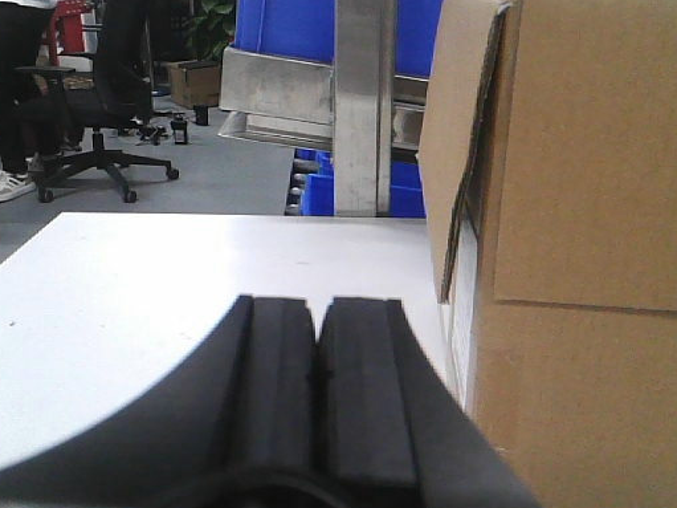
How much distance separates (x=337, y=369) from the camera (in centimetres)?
9.3

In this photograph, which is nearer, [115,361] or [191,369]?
[191,369]

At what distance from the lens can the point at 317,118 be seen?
761 mm

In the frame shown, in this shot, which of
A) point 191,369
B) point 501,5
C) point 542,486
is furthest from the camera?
point 542,486

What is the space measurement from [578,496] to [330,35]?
1.789 feet

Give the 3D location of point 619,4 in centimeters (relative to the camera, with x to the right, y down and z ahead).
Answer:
(10.7, -9.5, 25.0)

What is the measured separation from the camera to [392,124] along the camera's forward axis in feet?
2.38

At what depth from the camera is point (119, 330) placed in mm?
513

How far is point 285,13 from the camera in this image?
0.73 m

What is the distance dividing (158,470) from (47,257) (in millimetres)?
623

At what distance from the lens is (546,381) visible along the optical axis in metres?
0.33

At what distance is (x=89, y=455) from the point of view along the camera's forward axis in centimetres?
7.0

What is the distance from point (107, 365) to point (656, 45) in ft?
1.28

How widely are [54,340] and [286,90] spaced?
0.39 meters

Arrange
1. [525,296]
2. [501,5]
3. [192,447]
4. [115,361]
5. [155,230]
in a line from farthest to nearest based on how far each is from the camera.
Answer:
1. [155,230]
2. [115,361]
3. [525,296]
4. [501,5]
5. [192,447]

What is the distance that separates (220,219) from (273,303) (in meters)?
0.64

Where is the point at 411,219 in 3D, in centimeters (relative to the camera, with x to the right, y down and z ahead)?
(8.4, -4.0, 75.8)

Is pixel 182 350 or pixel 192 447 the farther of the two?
pixel 182 350

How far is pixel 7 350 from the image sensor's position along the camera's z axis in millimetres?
476

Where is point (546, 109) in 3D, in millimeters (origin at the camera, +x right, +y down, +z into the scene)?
(85, -59, 269)

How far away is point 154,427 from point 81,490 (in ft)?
0.04

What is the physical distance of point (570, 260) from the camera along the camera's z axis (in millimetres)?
295
